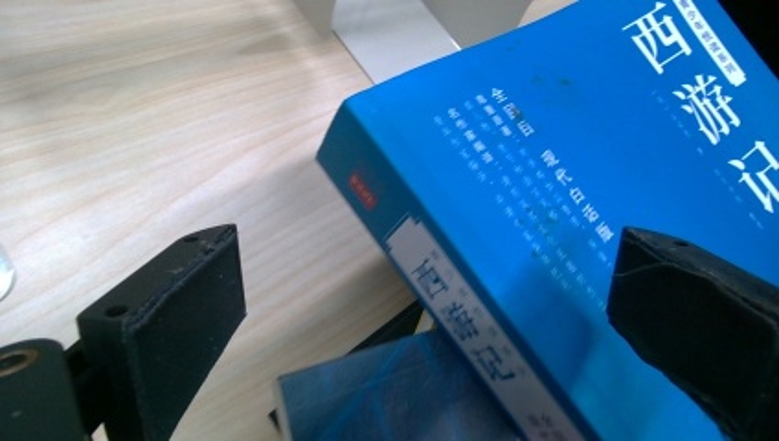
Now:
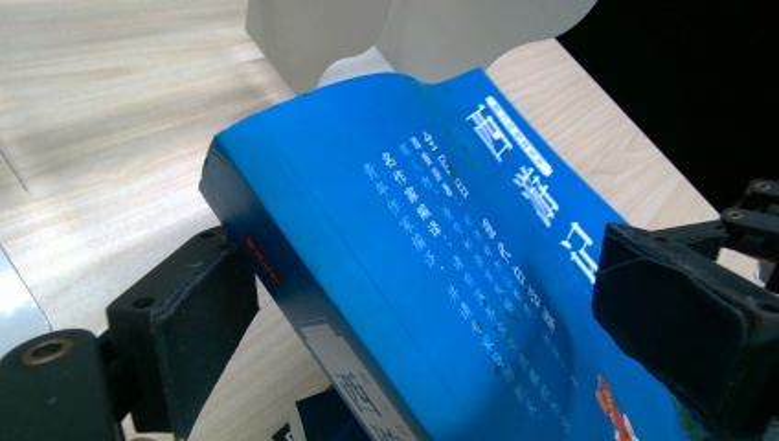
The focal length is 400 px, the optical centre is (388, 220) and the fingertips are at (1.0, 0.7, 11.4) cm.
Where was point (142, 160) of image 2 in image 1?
[132, 92]
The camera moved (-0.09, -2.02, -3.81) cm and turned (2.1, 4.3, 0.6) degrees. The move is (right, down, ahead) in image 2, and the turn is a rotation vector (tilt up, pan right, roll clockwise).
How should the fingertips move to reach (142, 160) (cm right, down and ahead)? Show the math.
In image 1: (132, 92)
Lens distortion: small
Corrected for the turn = (132, 92) rotated by (-2.1, -4.3, -0.6) degrees = (89, 105)
Shift in y = 105 - 160 = -55 px
Pixels from centre = 105 - 220 = -115 px
Depth = (focal length * move down - pixels from centre * move ahead) / shift = (400 * (-2.02) - (-115) * (-3.81)) / (-55) = (-808 - 438.15) / (-55) = -1246.15 / (-55) = 22.7 cm
Right of the camera = (x - centre x) * depth / focal length = (142 - 388) * 22.7 / 400 = -14.0 cm
Down from the camera = (y - centre y) * depth / focal length = (160 - 220) * 22.7 / 400 = -3.4 cm
Offset = (right, down, depth) - fingertips = (-14.0, -3.4, 22.7) - (1.0, 0.7, 11.4) = (-15.0, -4.1, 11.3) cm
Is that point where the fingertips would close? no
